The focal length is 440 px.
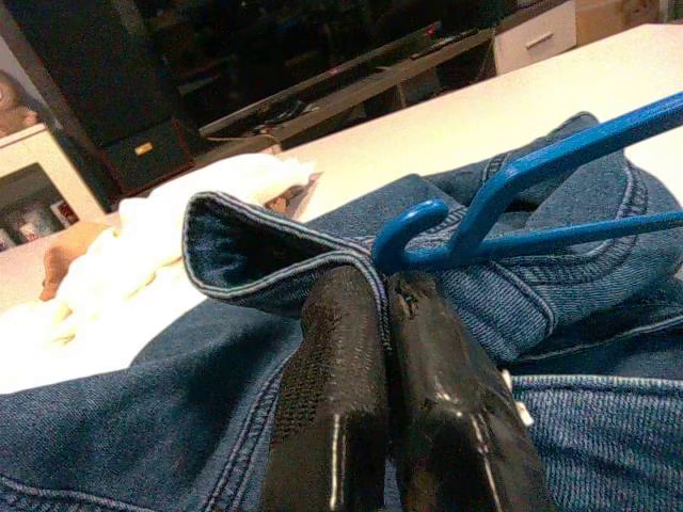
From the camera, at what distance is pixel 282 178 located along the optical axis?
486mm

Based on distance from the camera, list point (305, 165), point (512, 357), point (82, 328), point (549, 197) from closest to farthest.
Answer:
point (512, 357), point (549, 197), point (82, 328), point (305, 165)

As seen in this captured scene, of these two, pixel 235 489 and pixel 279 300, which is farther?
pixel 235 489

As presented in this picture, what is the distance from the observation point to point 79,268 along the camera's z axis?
37.2cm

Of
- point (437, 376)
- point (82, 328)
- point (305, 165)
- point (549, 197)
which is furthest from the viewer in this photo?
point (305, 165)

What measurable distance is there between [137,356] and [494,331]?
204 millimetres

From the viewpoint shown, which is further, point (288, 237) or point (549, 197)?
point (549, 197)

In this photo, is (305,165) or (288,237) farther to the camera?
(305,165)

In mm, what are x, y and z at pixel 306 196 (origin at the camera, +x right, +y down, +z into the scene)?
(-47, -75, 528)

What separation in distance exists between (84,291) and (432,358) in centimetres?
36.2

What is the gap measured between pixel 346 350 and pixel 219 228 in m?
0.066

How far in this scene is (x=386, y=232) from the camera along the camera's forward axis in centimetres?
9.1

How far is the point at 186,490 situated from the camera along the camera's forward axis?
15.8 cm

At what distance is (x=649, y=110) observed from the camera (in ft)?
0.244

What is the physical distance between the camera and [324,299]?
0.076m

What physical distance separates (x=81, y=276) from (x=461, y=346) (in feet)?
1.245

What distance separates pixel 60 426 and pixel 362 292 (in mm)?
135

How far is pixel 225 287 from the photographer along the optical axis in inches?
4.41

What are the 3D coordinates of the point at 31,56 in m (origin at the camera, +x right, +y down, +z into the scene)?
(-0.793, -0.513, 1.080)

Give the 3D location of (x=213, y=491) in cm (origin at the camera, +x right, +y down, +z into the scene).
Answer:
(-4.7, 8.4, 15.5)

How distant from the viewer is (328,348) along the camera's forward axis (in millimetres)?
64

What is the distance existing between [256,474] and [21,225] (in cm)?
135.2

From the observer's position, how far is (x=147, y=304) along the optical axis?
12.70 inches
